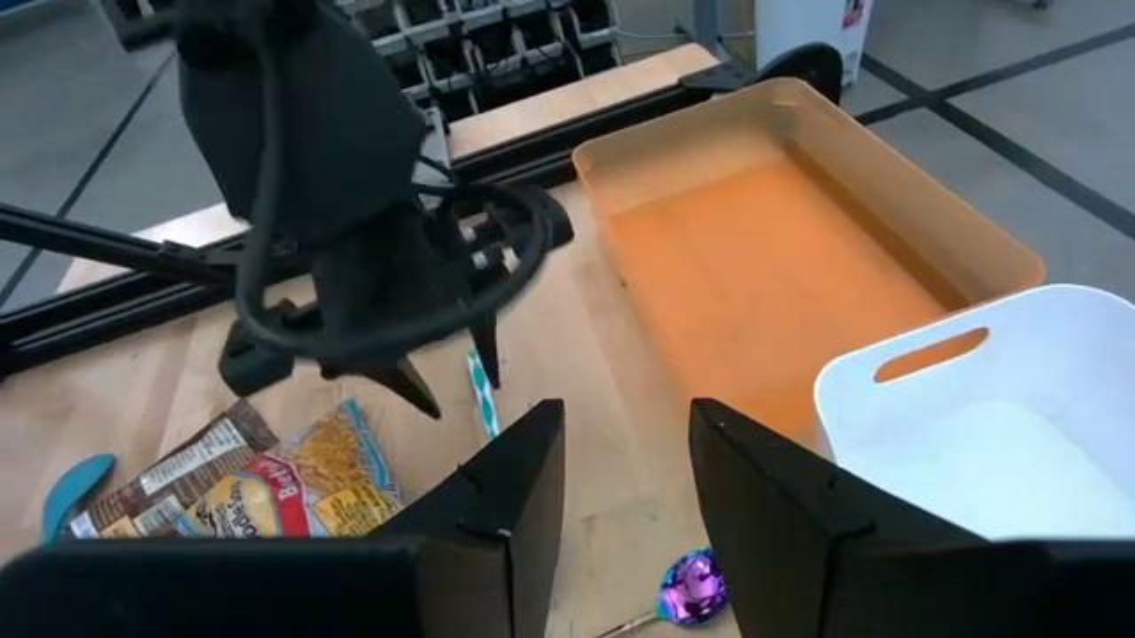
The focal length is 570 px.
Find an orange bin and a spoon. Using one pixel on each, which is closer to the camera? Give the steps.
Orange bin: at (793, 247), depth: about 41.0 cm
Spoon: at (692, 592), depth: about 26.0 cm
Comparison: 26.0 < 41.0
Closer: spoon
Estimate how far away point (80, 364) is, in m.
0.51
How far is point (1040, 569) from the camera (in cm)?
3.5
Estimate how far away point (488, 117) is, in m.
0.63
